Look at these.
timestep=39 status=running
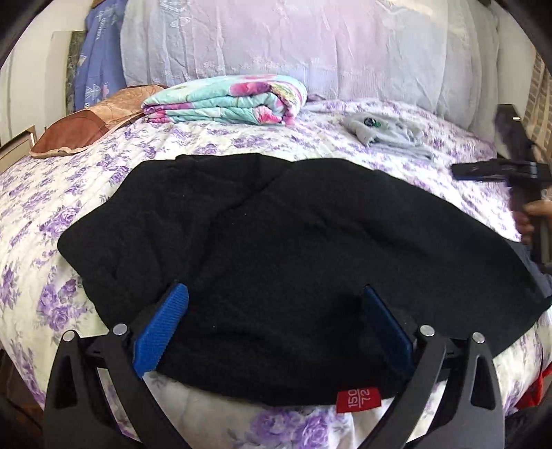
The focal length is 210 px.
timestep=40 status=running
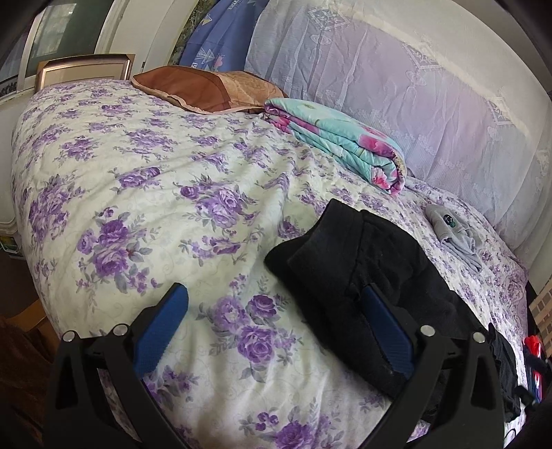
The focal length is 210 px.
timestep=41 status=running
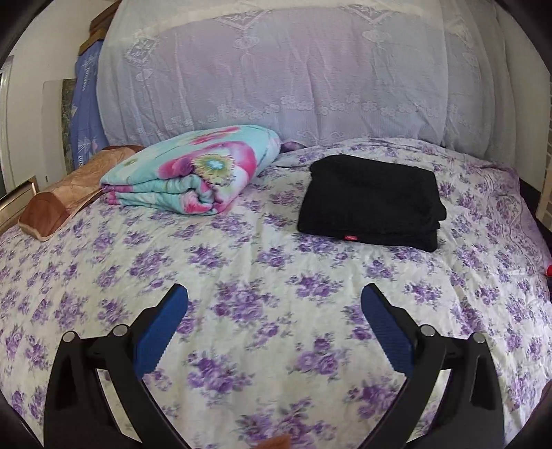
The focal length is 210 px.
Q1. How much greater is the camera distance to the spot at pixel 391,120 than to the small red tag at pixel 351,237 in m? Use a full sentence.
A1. In this image, the spot at pixel 391,120 is behind the small red tag at pixel 351,237 by roughly 0.208 meters.

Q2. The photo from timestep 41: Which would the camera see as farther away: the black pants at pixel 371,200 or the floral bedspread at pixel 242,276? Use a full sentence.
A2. Between the black pants at pixel 371,200 and the floral bedspread at pixel 242,276, the object deeper in the scene is the black pants.

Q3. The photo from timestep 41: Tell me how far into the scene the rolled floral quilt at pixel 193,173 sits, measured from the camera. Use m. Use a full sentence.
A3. The distance between the camera and the rolled floral quilt at pixel 193,173 comes out to 0.374 meters.

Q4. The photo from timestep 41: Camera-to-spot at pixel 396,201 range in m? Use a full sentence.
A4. The distance from the camera to the spot at pixel 396,201 is 0.319 meters.

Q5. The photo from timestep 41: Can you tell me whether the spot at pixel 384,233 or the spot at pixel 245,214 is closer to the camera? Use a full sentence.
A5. Comparing the spot at pixel 384,233 and the spot at pixel 245,214, the smaller distance from the camera belongs to the spot at pixel 384,233.

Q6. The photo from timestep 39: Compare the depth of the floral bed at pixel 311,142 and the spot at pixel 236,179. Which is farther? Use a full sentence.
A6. For the floral bed at pixel 311,142 versus the spot at pixel 236,179, the deeper object is the floral bed at pixel 311,142.

